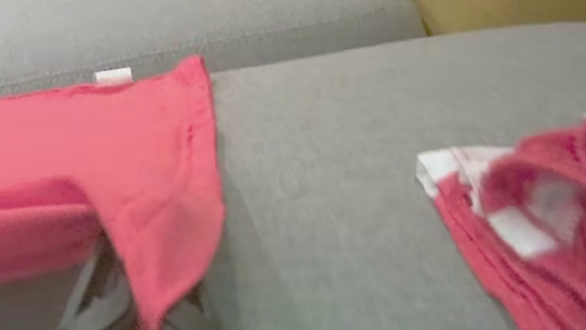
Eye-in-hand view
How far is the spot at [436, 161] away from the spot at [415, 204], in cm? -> About 2.0 centimetres.
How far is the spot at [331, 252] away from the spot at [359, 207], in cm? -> About 3.0 centimetres.
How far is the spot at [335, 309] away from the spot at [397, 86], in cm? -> About 17.3 centimetres.
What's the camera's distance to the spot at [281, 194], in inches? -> Maybe 9.6 inches.
